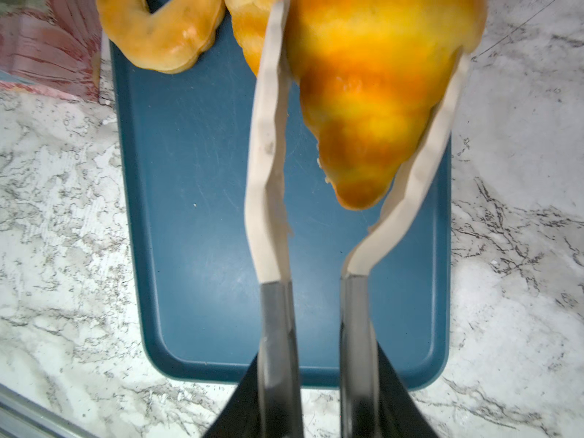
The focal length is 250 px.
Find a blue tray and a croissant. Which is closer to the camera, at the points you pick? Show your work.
Blue tray: pixel (185, 113), depth ≈ 20.9 cm
Croissant: pixel (161, 40), depth ≈ 18.0 cm
Compare the depths: 18.0 < 20.9
Answer: croissant
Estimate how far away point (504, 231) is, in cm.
19.3
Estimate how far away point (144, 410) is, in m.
0.248
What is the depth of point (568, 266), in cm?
19.0
